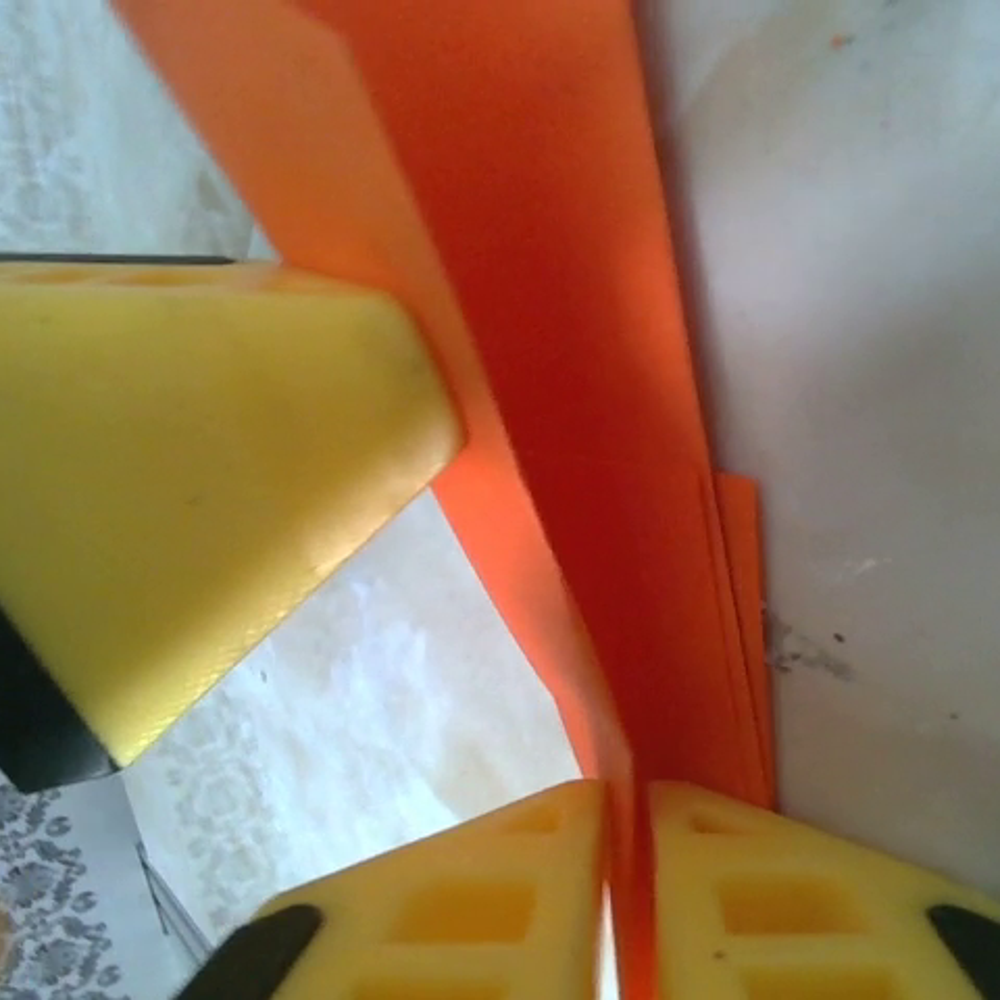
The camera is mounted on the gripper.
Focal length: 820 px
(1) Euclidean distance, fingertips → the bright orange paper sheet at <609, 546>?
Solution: 3 centimeters
